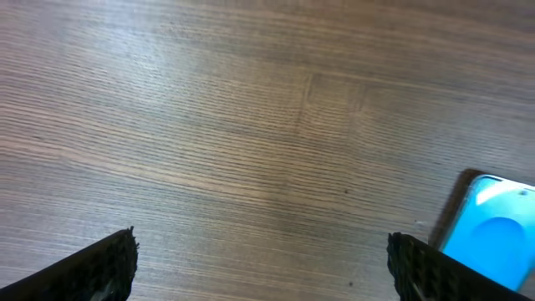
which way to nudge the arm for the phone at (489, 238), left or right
Going by the photo, right.
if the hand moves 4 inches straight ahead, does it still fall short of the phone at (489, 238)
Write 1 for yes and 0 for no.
0
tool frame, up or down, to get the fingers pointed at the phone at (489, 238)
Go down.
